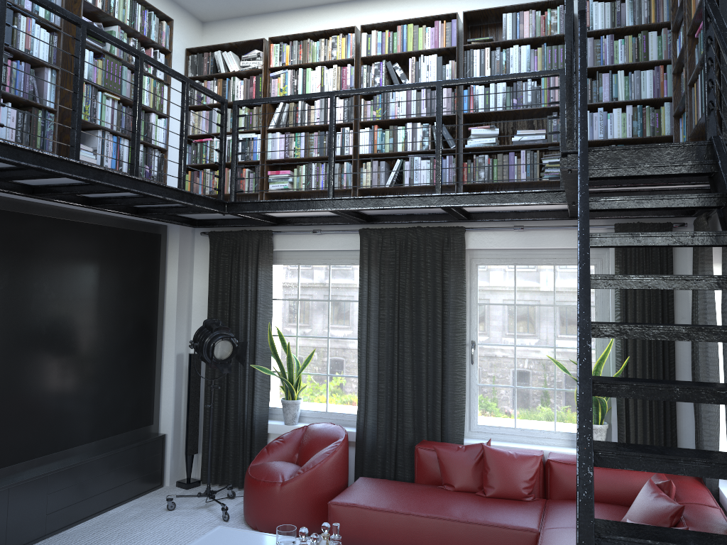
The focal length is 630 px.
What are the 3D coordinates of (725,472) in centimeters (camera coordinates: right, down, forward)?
(99, 62, 172)

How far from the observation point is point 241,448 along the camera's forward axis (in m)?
5.73

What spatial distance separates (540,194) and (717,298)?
145cm

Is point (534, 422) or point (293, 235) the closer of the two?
point (534, 422)

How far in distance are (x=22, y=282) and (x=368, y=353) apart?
2720 millimetres

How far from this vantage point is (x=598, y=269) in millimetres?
5072

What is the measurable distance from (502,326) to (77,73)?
3.69 meters

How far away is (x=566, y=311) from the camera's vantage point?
5.16 metres

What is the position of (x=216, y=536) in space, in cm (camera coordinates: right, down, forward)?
(-94, 185, 401)

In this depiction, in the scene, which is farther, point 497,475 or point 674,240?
point 497,475

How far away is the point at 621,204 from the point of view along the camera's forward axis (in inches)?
107

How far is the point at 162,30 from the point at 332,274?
2595mm

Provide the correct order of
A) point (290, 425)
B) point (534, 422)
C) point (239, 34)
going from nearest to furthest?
point (534, 422)
point (290, 425)
point (239, 34)

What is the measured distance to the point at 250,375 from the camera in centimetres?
574

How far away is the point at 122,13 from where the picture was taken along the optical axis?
192 inches

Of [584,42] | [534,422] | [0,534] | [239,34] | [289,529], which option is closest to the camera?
[584,42]

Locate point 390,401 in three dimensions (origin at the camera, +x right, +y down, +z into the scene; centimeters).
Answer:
(23, 131, 536)

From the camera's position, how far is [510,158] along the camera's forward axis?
500 centimetres

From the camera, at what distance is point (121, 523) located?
4.87 metres

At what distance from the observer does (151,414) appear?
577cm

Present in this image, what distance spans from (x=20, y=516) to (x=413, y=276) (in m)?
3.39

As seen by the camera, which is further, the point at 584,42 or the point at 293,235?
the point at 293,235

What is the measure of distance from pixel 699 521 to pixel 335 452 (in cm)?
250
